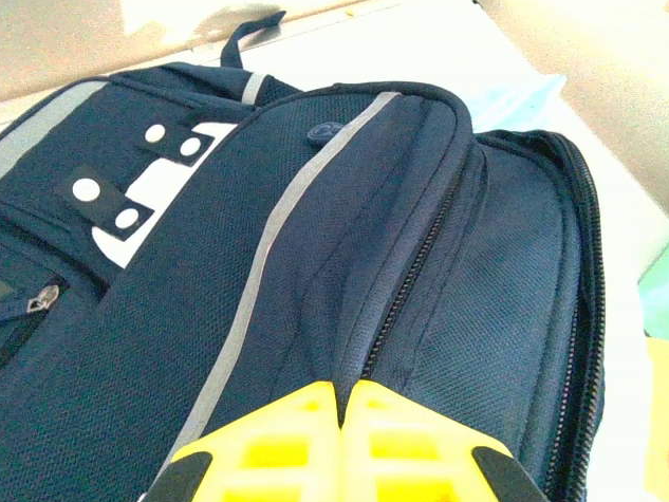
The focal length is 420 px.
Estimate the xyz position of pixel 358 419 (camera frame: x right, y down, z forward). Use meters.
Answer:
(0.004, 0.030, 0.073)

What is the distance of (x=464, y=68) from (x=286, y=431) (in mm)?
556

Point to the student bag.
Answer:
(345, 263)

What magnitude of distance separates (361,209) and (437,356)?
0.191 feet

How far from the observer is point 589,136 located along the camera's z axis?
1.766 ft

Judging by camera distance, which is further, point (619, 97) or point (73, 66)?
point (619, 97)

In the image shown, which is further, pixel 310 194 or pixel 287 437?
pixel 310 194

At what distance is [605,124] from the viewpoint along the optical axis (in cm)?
56.5

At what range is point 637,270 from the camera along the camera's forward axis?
472mm

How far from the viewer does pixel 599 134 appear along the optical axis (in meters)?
0.55

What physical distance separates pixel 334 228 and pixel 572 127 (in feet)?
1.71

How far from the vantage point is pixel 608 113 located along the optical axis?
1.871ft

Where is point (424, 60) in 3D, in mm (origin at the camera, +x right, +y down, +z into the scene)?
(112, -237, 515)

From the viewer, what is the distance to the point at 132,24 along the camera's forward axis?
0.40 m

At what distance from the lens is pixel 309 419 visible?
2.92 inches

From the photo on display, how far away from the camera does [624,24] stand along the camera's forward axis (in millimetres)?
516

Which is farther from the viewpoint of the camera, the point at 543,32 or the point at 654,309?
the point at 543,32

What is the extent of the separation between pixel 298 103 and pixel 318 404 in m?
0.18
